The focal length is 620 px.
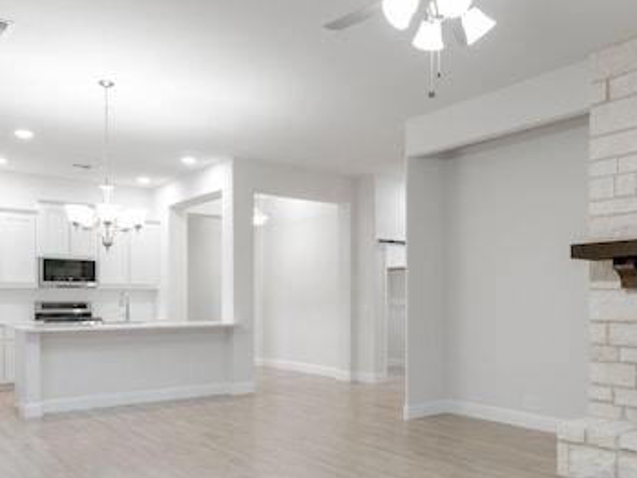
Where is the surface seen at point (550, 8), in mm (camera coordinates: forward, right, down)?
(3809, 1424, -1399)

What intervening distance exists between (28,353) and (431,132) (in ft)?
15.2

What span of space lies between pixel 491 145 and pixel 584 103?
4.52 ft

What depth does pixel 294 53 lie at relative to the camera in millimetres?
4637

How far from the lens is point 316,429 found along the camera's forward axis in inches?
218

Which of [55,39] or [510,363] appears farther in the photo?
[510,363]

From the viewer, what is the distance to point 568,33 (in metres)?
4.16

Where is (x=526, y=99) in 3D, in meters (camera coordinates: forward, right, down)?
(5.08, 1.72, -1.14)

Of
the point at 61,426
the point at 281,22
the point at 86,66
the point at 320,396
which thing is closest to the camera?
the point at 281,22

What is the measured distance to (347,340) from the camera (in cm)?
897

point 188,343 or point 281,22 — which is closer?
point 281,22

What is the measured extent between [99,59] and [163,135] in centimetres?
215

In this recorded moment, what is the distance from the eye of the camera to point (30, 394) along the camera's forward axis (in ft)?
21.1

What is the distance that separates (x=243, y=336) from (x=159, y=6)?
467cm

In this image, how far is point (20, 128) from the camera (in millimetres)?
6828

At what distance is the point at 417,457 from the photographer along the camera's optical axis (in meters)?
4.49

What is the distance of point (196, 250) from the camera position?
11546mm

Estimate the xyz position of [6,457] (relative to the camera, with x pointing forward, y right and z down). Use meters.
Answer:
(4.78, -2.35, 1.67)

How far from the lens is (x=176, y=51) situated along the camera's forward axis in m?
4.68

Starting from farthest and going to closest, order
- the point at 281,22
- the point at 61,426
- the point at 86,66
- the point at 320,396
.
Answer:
the point at 320,396
the point at 61,426
the point at 86,66
the point at 281,22

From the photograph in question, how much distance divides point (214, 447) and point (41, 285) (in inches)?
203

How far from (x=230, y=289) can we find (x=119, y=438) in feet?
9.19

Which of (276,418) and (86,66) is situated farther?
(276,418)
